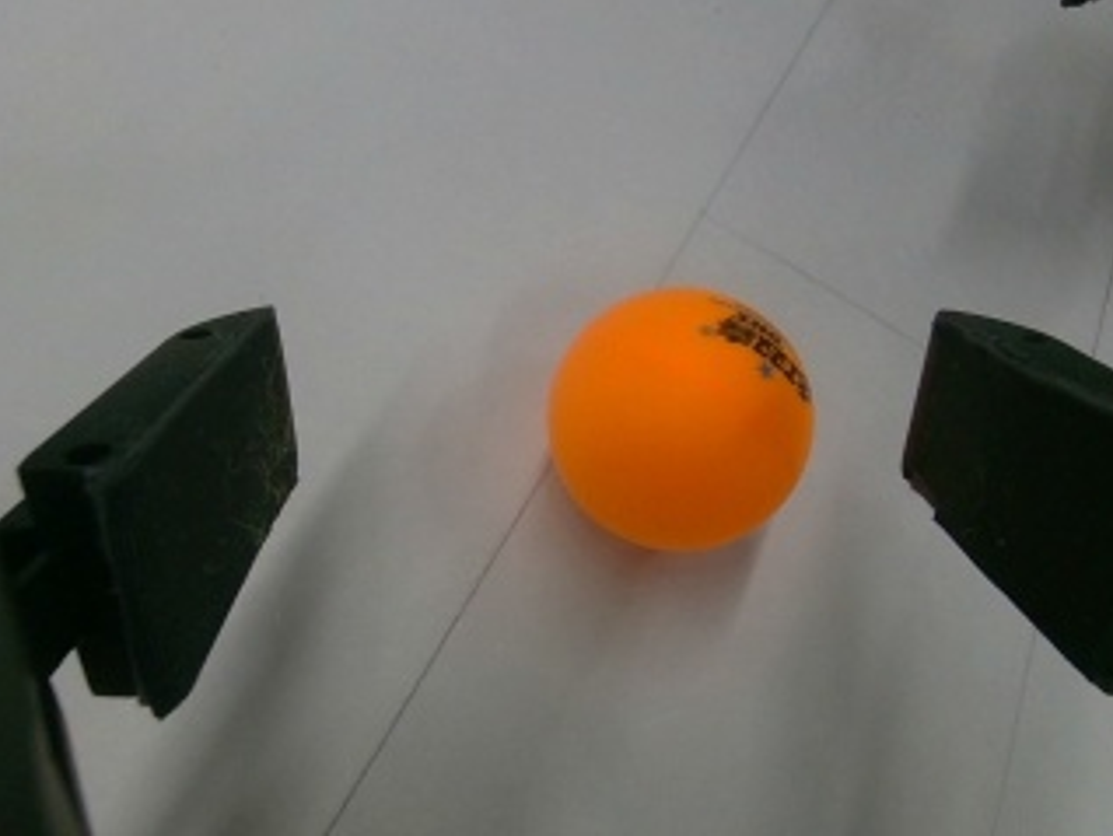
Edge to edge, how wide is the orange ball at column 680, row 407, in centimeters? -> Looks like 3.7 centimeters.
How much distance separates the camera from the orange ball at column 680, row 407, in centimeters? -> About 9.9 centimeters.
